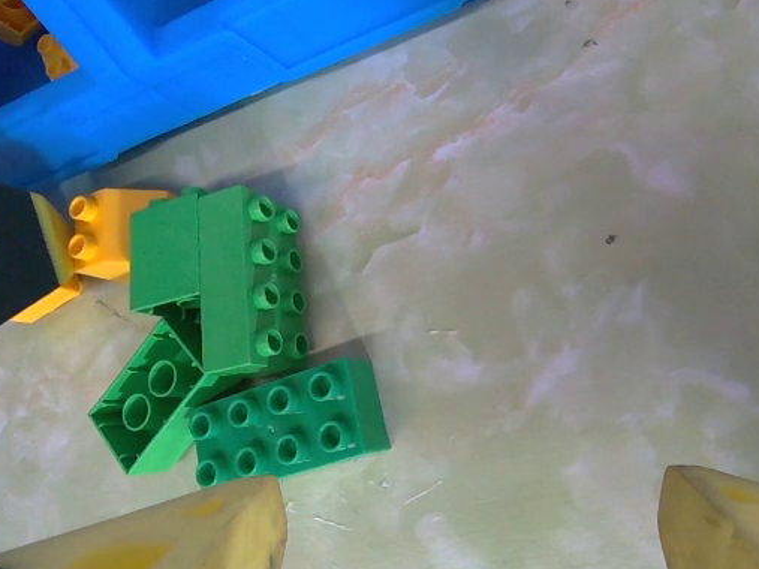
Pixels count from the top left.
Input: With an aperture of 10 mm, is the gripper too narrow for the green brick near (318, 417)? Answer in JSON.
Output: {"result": true}
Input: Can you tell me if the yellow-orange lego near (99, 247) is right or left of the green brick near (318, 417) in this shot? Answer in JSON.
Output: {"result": "left"}
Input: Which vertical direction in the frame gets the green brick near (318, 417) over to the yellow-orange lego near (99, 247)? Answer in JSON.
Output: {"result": "up"}
